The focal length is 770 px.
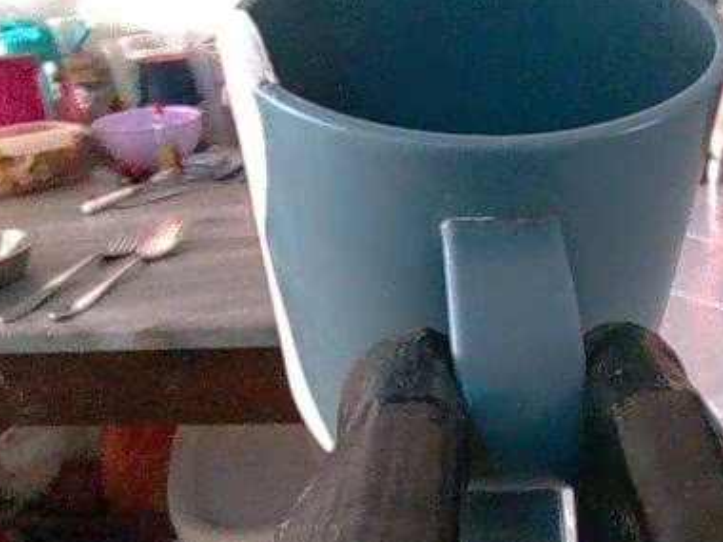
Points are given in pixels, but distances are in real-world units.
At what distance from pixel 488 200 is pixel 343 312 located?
0.108ft

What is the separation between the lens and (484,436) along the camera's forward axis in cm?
8.1

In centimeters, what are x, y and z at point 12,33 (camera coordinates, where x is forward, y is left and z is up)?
(114.0, 47.4, 32.4)

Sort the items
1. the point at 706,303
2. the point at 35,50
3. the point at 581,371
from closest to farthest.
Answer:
the point at 581,371, the point at 706,303, the point at 35,50

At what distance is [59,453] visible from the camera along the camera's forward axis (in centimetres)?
116.8

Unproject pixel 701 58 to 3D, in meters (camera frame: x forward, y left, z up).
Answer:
(0.123, -0.056, 0.035)

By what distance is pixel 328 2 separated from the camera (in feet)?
0.481

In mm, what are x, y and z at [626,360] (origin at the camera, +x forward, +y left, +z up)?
(81, -29, -10)

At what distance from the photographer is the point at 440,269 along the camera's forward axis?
100 millimetres

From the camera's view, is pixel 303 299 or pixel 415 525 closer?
pixel 415 525

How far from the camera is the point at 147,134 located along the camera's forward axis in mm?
987

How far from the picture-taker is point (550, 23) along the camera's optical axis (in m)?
0.154

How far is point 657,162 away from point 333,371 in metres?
0.061

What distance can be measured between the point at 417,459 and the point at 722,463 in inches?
1.05

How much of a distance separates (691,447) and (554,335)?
22 mm

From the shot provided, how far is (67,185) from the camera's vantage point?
100.3cm

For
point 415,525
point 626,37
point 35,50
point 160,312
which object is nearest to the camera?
point 415,525

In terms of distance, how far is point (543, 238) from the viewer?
91mm

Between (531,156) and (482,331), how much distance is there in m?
0.021

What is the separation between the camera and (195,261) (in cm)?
63.9

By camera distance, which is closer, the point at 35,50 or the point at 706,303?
the point at 706,303

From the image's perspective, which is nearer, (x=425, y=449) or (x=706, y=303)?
(x=425, y=449)
